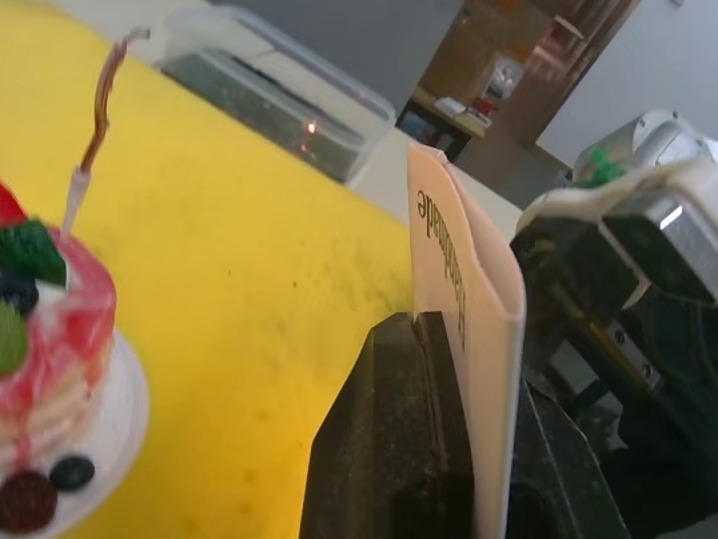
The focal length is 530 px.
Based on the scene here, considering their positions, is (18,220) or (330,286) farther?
(330,286)

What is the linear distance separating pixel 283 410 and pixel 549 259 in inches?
5.70

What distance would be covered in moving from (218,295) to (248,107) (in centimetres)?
24.0

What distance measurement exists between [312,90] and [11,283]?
476 millimetres

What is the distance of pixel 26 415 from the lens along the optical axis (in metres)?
0.161

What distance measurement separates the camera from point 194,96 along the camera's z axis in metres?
0.466

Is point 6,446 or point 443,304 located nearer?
point 443,304

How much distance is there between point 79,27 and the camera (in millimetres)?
464

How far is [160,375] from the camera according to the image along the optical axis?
24.3cm

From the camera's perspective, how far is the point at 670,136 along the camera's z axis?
0.777 ft

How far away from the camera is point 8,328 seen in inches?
6.04

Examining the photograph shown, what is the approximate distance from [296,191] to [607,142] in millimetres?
243

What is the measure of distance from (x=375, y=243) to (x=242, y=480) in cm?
23.7

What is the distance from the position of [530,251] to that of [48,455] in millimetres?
199

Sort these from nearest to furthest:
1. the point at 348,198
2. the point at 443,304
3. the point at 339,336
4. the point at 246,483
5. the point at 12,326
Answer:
the point at 443,304 < the point at 12,326 < the point at 246,483 < the point at 339,336 < the point at 348,198

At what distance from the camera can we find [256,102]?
47.3 cm

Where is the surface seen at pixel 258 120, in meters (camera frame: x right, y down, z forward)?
(-0.089, -0.133, 0.483)

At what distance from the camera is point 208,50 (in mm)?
463

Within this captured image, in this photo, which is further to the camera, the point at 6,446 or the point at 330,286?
the point at 330,286

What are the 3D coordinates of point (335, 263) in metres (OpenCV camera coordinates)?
(-0.016, -0.004, 0.376)

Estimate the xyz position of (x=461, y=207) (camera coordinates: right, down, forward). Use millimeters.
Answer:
(13, -8, 66)

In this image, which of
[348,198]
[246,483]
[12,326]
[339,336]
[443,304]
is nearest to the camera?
[443,304]

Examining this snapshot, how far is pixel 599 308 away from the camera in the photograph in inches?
8.02
